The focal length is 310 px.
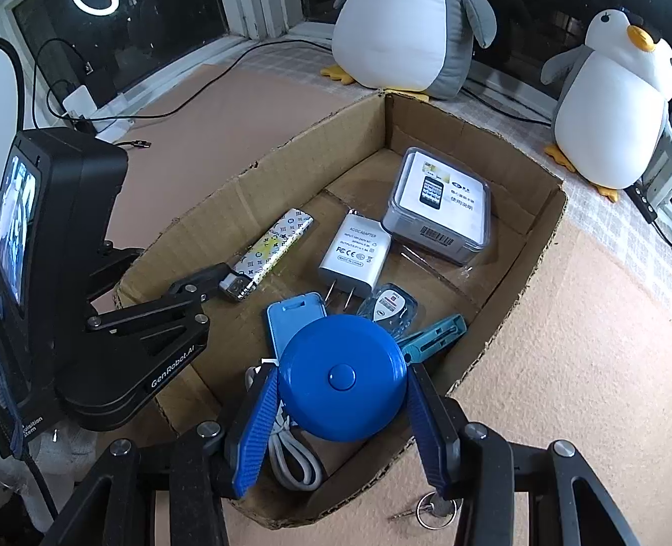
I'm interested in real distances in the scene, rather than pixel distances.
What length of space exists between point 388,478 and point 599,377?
0.17m

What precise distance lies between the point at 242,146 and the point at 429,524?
363 millimetres

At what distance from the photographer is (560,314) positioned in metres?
0.19

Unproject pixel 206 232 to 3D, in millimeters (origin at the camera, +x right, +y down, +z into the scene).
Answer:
(-86, -28, 194)

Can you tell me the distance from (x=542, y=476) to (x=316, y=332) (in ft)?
0.30

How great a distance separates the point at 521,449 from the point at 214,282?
19.1 centimetres

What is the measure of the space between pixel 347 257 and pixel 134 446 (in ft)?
0.51

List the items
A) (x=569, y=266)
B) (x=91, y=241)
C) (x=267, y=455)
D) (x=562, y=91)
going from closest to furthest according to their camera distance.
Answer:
(x=91, y=241) → (x=267, y=455) → (x=569, y=266) → (x=562, y=91)

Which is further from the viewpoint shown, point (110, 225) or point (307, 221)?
point (110, 225)

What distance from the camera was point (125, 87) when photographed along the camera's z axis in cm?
39.0

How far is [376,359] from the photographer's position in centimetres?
10.9

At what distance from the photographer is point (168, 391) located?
0.13 meters

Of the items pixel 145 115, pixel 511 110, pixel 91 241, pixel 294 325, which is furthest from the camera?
pixel 145 115

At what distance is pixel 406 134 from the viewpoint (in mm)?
249

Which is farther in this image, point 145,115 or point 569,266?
point 145,115

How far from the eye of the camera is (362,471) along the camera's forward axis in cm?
11.6

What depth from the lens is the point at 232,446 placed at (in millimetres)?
68

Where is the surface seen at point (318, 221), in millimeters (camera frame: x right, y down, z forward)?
(-14, -40, 236)

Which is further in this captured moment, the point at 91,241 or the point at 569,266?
the point at 569,266

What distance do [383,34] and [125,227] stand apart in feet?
1.12

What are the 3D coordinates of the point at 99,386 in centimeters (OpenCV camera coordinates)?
(-9.0, 4.1, 8.5)

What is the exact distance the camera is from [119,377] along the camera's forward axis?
9.4 cm

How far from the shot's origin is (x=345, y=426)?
0.10 meters
